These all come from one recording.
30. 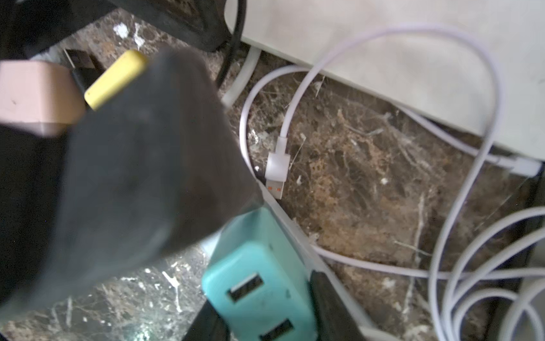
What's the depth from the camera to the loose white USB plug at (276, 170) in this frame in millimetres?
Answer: 138 millimetres.
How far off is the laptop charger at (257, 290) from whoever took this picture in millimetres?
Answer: It's 71 millimetres away.
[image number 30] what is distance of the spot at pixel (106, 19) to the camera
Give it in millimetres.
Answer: That's 134 millimetres.
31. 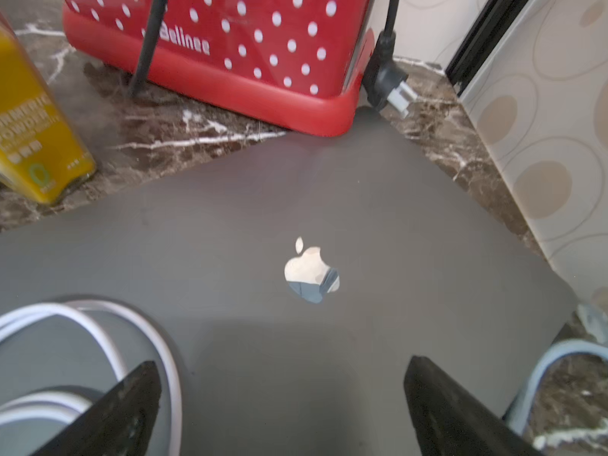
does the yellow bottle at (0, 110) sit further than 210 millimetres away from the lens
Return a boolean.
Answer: False
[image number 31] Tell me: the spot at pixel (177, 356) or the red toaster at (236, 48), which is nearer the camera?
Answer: The closer one is the spot at pixel (177, 356).
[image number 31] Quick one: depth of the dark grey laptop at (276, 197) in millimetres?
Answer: Approximately 177 millimetres.
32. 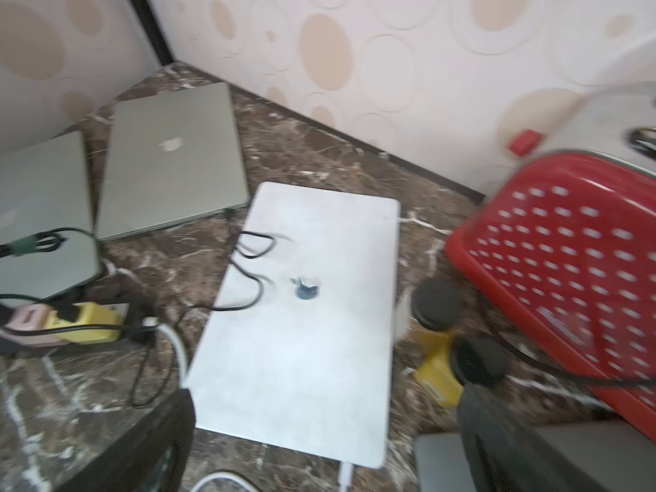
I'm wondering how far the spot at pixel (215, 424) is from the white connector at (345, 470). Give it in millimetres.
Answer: About 132 millimetres apart.
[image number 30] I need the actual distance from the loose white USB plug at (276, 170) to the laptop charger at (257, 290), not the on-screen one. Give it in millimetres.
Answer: 76 millimetres or so.
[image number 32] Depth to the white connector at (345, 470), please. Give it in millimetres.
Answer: Roughly 263 millimetres from the viewpoint.
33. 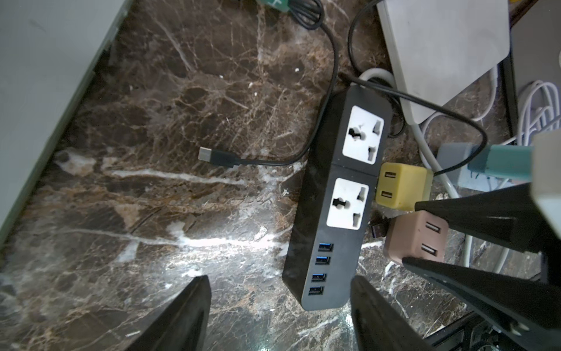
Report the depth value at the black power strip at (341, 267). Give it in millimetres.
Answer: I'd say 151 millimetres.
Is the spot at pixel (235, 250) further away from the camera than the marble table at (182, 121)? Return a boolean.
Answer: True
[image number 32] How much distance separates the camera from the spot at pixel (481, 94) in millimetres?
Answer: Roughly 365 millimetres from the viewpoint.
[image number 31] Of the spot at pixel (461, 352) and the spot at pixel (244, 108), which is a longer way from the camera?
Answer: Looks like the spot at pixel (244, 108).
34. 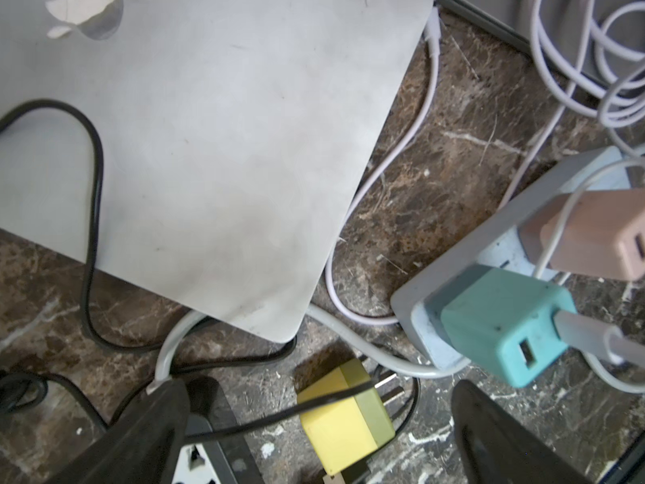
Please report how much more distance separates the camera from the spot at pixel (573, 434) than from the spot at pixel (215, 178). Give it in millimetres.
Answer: The spot at pixel (573, 434) is farther by 83 millimetres.
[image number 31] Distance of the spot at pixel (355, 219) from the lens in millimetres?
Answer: Estimated at 181 millimetres.
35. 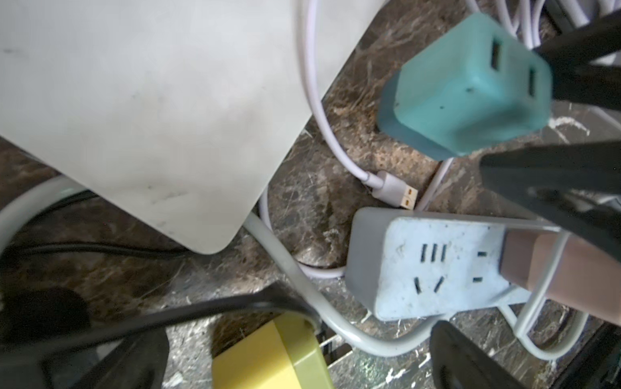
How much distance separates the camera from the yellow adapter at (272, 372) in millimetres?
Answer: Its depth is about 107 millimetres.
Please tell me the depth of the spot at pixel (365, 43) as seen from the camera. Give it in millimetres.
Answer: The spot at pixel (365, 43) sits about 133 millimetres away.
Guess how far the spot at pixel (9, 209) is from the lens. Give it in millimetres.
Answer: 78 millimetres from the camera.
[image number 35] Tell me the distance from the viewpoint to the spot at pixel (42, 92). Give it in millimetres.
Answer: Roughly 72 millimetres.
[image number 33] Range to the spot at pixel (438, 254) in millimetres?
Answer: Roughly 163 millimetres.
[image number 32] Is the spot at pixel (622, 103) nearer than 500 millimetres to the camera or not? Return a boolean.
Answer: True
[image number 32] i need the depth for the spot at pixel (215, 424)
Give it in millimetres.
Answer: Roughly 267 millimetres from the viewpoint.
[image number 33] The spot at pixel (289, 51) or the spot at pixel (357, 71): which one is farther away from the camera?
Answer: The spot at pixel (357, 71) is the farther one.
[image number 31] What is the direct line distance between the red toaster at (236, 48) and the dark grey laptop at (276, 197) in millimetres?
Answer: About 106 millimetres.
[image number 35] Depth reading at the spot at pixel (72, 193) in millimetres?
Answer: The spot at pixel (72, 193) sits about 86 millimetres away.
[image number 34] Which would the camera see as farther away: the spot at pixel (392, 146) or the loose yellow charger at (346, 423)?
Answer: I think the spot at pixel (392, 146).
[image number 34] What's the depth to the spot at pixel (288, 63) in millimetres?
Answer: Looks like 143 millimetres.
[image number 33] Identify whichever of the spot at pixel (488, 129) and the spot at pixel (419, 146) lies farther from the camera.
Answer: the spot at pixel (488, 129)
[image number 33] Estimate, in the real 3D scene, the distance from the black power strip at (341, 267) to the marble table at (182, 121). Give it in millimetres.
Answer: That's roughly 150 millimetres.
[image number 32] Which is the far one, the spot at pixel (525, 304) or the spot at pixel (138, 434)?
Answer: The spot at pixel (525, 304), it's more distant.
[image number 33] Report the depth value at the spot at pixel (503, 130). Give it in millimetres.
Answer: 293 millimetres or so.
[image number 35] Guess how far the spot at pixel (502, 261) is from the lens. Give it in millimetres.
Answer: 151 millimetres, roughly.
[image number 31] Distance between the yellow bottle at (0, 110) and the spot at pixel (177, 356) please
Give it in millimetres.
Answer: Close to 135 millimetres.
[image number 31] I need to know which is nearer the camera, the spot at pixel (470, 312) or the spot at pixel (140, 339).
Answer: The spot at pixel (140, 339) is nearer the lens.
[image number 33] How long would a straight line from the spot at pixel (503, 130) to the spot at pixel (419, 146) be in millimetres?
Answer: Straight line: 209 millimetres.
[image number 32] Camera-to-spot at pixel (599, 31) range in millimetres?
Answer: Close to 273 millimetres.
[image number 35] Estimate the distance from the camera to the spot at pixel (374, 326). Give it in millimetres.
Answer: Approximately 161 millimetres.
